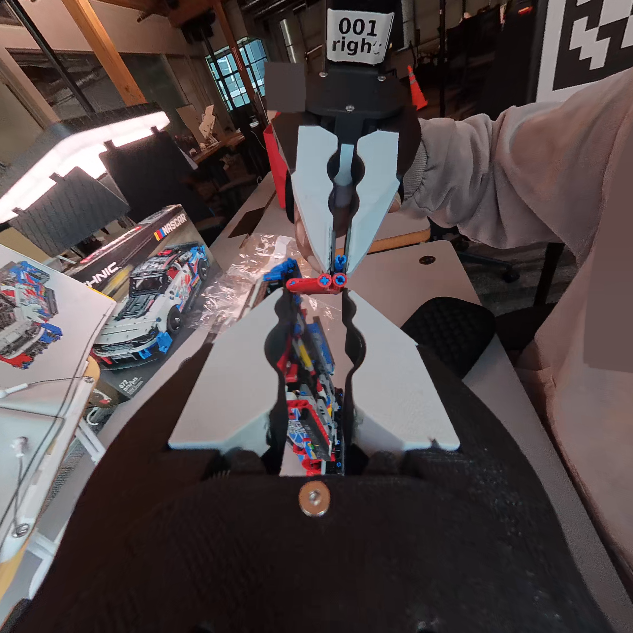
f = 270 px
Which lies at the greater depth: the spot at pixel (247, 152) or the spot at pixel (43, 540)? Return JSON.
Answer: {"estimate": "spot at pixel (247, 152)"}
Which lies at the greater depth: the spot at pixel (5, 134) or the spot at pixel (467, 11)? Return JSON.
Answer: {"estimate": "spot at pixel (467, 11)"}
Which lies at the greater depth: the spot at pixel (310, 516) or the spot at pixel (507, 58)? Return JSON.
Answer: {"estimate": "spot at pixel (507, 58)"}
